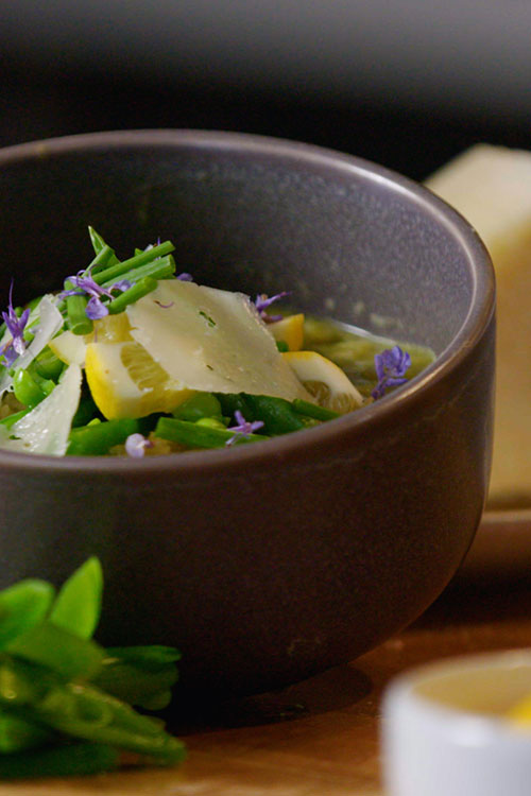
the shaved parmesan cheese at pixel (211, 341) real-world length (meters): 0.05
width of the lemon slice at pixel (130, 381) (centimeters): 2
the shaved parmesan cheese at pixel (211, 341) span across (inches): 1
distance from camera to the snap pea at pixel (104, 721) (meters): 0.41
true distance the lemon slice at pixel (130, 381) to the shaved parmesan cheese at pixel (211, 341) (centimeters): 3
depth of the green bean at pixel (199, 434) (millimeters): 460
